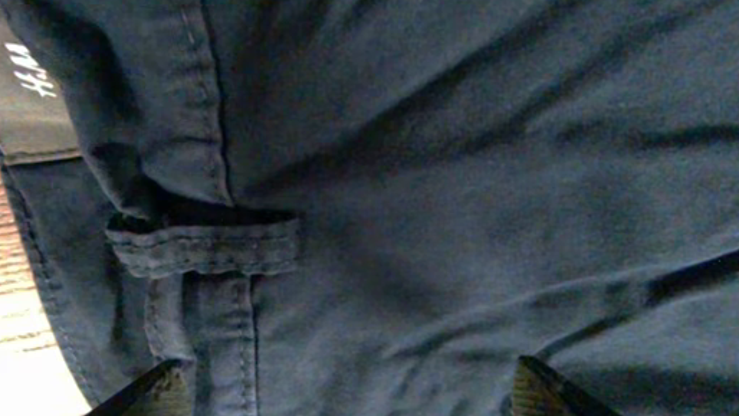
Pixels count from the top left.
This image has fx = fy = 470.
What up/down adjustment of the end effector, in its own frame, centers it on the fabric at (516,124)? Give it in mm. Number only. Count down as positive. -40
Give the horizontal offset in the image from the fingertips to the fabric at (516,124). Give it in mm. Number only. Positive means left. -45
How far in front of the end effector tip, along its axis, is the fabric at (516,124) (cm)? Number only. 5.4
